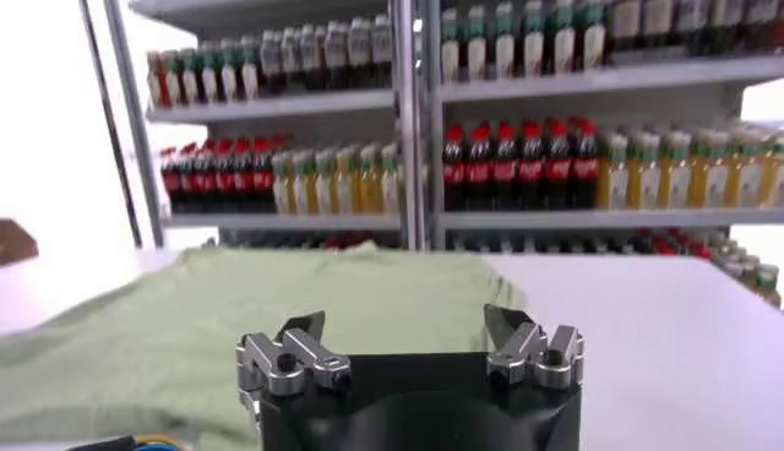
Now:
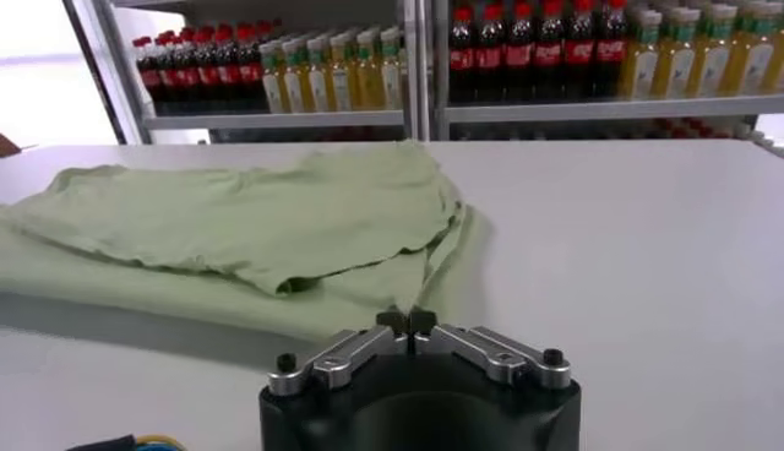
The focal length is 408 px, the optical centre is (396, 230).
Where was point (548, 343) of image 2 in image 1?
hidden
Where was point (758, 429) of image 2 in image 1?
out of view
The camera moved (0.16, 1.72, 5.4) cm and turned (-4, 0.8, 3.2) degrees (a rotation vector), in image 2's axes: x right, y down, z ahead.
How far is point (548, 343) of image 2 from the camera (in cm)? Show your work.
Same point in image 1: hidden, so can't triangulate
Depth by eye ≈ 25.9 cm
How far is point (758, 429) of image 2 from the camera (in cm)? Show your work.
Same point in image 1: out of view, so can't triangulate
Depth by eye ≈ 20.0 cm
